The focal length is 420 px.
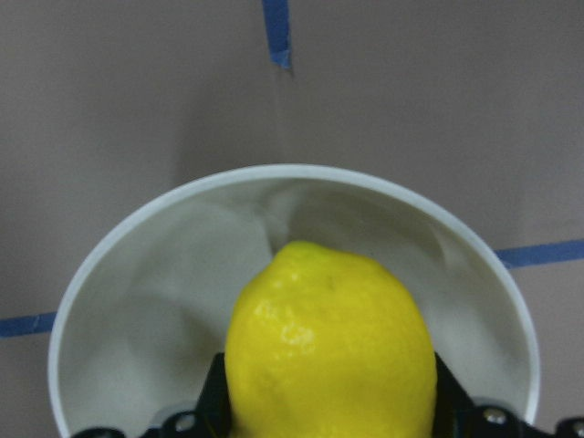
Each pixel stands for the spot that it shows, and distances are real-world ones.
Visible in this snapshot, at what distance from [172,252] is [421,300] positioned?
108 millimetres

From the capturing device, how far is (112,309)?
148mm

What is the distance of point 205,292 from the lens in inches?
7.53

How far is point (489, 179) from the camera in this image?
0.603 feet

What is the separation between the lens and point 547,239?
19.1cm

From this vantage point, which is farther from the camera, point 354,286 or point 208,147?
point 208,147

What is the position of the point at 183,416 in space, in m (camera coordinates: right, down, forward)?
(-0.029, 0.051, 0.110)

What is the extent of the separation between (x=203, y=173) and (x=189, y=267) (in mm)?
41

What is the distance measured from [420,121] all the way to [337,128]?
35 millimetres

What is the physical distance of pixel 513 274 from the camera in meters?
0.20

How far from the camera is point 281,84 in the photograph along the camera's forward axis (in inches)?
6.84

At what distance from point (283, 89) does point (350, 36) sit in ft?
0.11

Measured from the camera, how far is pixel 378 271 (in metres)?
0.14

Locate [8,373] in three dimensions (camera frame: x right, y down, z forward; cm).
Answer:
(-14.6, 7.9, 21.5)

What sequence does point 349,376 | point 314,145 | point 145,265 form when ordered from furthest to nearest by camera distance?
point 314,145 > point 145,265 > point 349,376

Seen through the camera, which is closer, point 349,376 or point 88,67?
point 349,376

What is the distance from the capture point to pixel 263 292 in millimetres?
134

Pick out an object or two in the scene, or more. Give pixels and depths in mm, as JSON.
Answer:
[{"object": "lemon", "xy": [331, 346], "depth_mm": 124}]
